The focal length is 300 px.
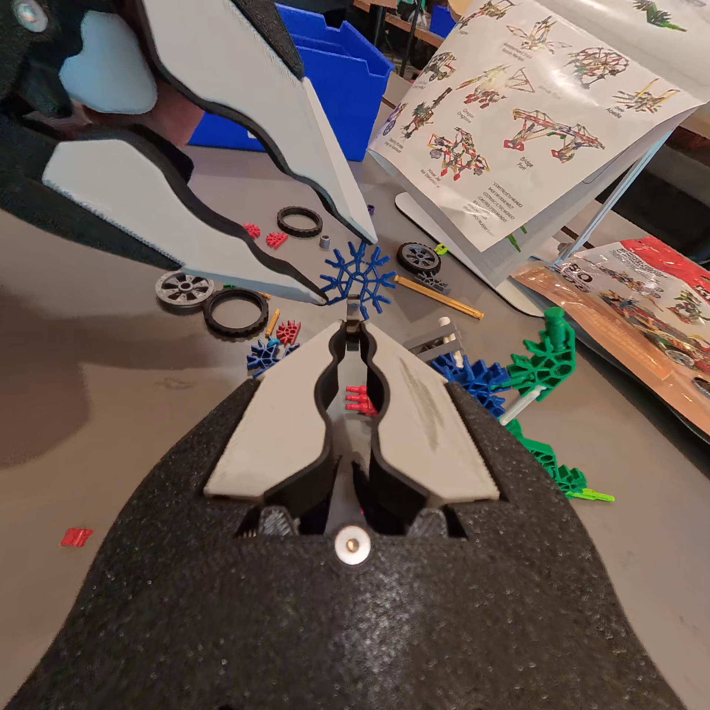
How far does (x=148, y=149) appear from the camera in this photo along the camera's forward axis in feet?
0.305

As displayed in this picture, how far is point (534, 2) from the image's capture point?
21.0 centimetres

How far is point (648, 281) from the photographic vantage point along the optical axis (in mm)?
361

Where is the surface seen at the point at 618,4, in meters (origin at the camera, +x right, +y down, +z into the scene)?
(0.168, -0.224, 0.191)

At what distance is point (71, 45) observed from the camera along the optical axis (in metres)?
0.082

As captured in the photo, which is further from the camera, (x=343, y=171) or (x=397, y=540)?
(x=343, y=171)

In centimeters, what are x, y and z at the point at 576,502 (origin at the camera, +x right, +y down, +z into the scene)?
(13.9, 9.2, 18.7)

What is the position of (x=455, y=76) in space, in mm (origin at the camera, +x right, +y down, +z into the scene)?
(73, -204, 218)

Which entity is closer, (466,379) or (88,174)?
(88,174)

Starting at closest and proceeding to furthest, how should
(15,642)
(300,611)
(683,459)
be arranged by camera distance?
(300,611) < (15,642) < (683,459)

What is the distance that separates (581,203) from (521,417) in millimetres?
155

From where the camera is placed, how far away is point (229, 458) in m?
0.070

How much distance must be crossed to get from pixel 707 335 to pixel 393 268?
337 mm

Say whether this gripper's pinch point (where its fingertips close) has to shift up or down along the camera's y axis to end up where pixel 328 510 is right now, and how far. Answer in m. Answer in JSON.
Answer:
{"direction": "down", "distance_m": 0.097}

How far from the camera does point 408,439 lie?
2.98 inches

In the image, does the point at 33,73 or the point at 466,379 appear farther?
the point at 466,379

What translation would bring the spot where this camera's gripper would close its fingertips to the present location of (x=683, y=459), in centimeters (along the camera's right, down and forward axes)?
(24.5, 9.3, 7.0)

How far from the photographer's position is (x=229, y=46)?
3.32 inches

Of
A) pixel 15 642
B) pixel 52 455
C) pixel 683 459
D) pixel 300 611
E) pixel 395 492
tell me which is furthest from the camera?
pixel 683 459

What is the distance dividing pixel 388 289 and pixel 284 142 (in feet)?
0.582

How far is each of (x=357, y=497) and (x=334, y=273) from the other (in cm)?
18.5

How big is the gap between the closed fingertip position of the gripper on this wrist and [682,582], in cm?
23.8

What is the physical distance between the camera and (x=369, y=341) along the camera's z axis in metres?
0.122

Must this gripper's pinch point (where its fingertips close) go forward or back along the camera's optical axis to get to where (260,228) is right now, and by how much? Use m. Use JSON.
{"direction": "forward", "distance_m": 0.132}

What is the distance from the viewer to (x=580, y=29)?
196 millimetres

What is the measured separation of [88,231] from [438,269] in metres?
0.265

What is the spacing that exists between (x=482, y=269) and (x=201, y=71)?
9.24 inches
